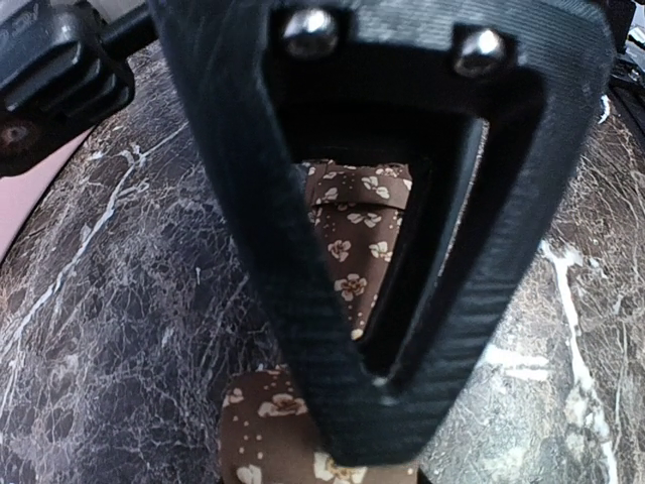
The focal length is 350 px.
| camera range to the surface at (91, 422) | 0.106 m. |
| farther item, the surface at (104, 346) vs the surface at (106, 168) | The surface at (106, 168). |
| the surface at (32, 349) distance to camera | 0.126 m. |
